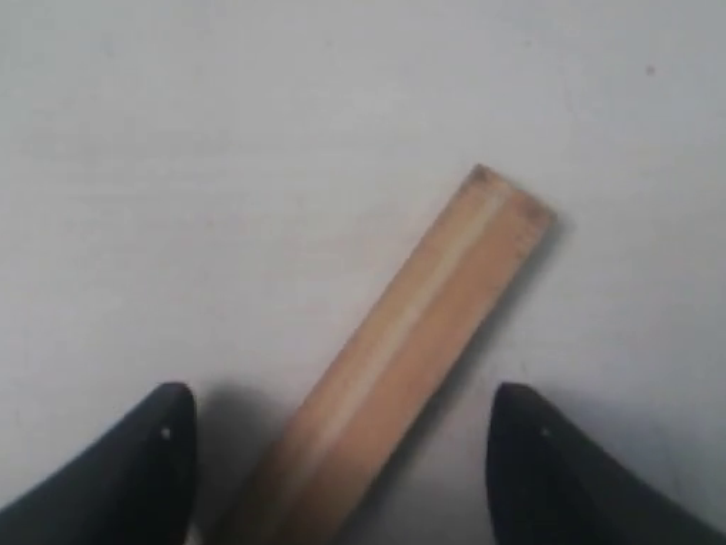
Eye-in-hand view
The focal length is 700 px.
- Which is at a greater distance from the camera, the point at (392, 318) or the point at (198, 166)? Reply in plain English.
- The point at (198, 166) is farther.
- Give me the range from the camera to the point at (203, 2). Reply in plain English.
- Around 0.143 meters.
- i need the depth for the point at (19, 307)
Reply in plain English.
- 0.132 meters or so.
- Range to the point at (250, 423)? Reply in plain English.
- About 0.129 meters.
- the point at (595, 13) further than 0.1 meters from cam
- yes
